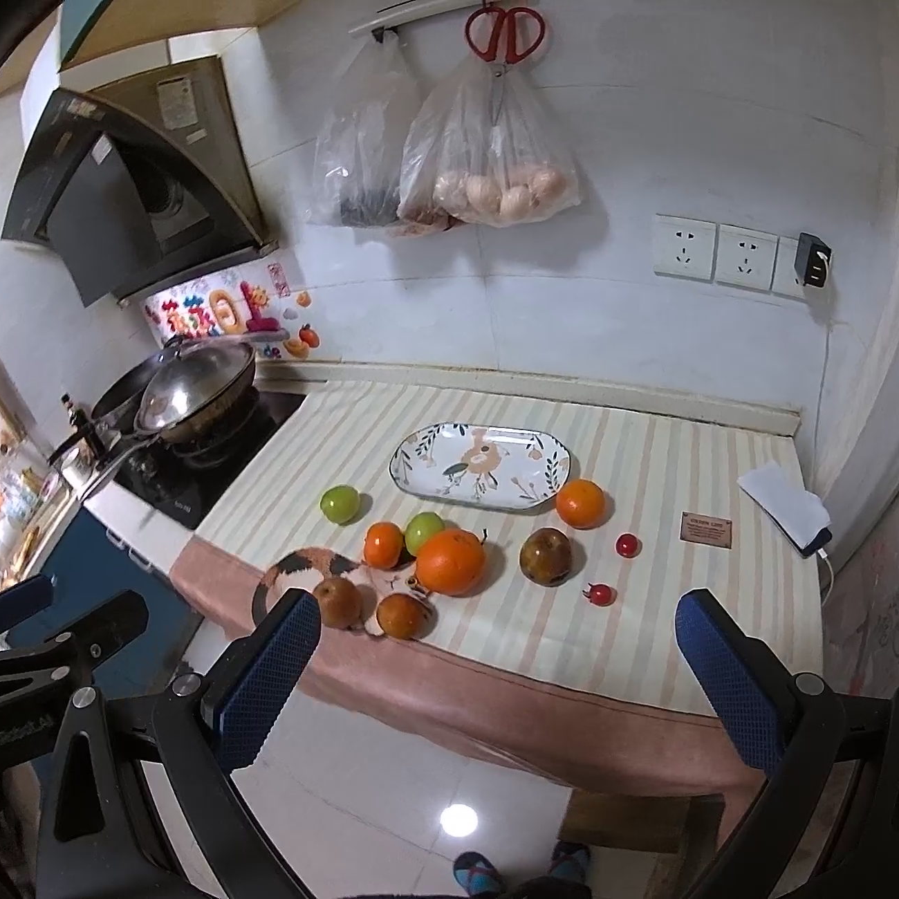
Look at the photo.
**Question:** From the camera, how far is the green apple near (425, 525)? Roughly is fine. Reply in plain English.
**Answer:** Roughly 549 mm.

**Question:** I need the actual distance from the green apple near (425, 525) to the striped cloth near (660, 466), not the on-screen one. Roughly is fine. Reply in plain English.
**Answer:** About 364 mm apart.

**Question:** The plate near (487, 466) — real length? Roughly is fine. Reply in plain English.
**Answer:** It's about 282 mm long.

